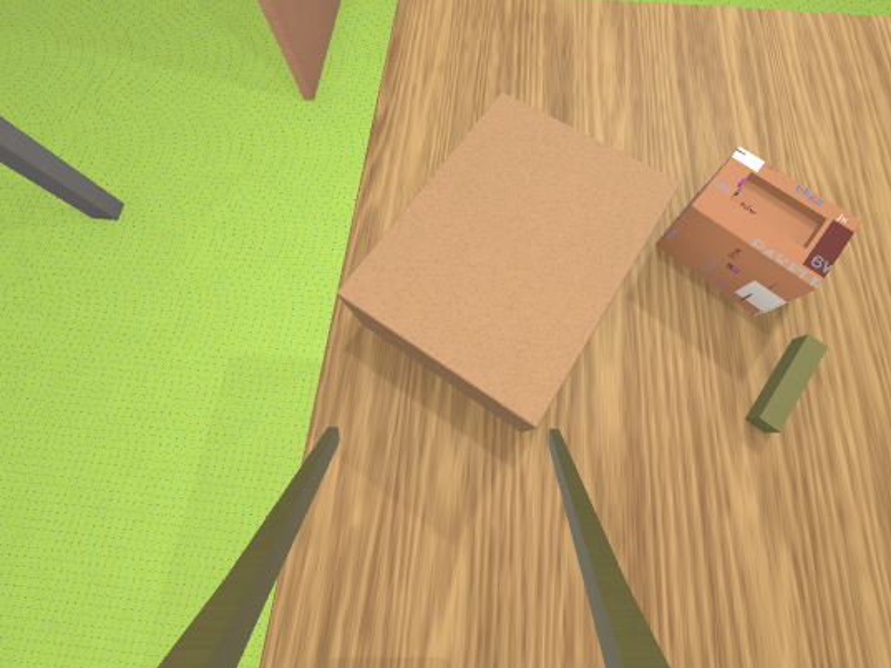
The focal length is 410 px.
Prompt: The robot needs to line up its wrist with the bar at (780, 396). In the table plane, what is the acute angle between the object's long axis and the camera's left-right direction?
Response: 49°.

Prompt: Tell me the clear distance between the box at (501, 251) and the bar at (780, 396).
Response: 4.9 inches.

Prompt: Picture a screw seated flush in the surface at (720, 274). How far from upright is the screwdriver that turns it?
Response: 90°.

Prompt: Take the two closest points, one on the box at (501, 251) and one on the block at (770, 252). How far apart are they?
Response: 0.5 inches.

